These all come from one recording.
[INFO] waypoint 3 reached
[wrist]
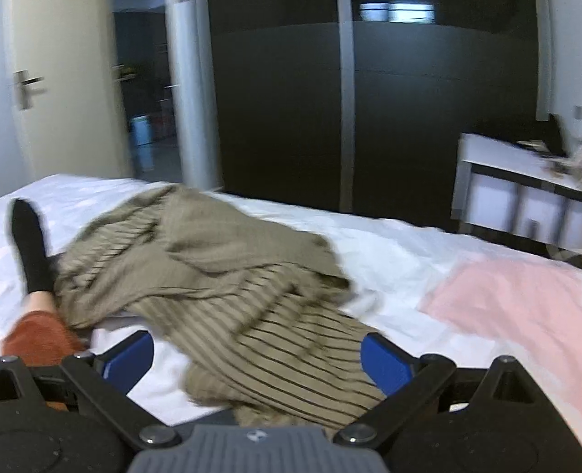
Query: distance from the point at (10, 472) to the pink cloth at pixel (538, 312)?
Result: 489 mm.
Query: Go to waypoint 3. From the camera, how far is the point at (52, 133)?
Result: 1759 mm.
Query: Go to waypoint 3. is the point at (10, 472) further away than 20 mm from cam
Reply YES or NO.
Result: YES.
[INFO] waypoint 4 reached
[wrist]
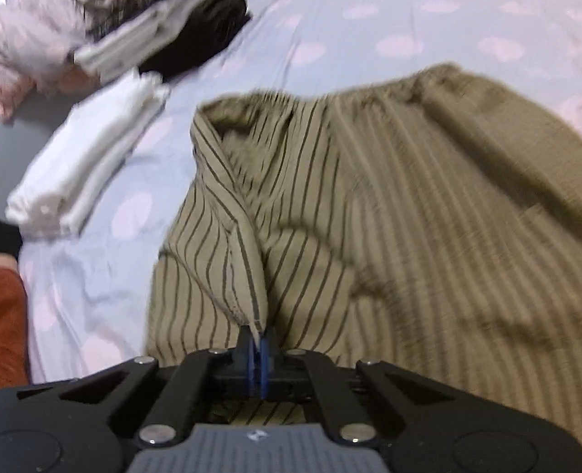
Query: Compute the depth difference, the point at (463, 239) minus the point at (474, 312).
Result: 31 mm.
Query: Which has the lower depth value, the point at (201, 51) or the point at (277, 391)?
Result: The point at (277, 391).
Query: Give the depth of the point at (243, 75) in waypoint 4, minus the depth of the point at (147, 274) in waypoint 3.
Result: 139 mm.
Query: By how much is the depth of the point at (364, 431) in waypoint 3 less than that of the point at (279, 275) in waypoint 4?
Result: 185 mm.
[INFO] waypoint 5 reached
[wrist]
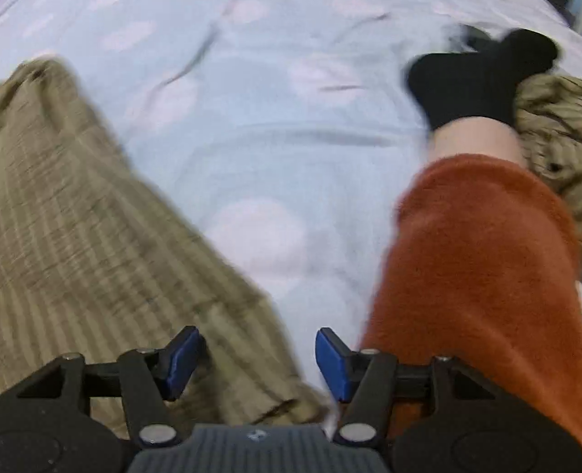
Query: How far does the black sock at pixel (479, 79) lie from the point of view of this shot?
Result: 238 mm.
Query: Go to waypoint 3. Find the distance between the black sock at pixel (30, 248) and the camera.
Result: 460 mm.
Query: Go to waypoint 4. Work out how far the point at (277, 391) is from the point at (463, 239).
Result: 179 mm.
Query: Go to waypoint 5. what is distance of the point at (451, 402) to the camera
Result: 64 mm.
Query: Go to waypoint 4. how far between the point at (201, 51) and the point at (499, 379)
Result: 673 mm.
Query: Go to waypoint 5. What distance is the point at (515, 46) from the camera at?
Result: 237 mm.
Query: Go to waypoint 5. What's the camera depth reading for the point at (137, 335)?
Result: 145 mm.
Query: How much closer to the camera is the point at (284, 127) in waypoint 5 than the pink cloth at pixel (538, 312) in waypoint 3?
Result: 90 mm.
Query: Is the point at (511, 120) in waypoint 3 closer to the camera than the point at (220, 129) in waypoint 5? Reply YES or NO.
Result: NO.
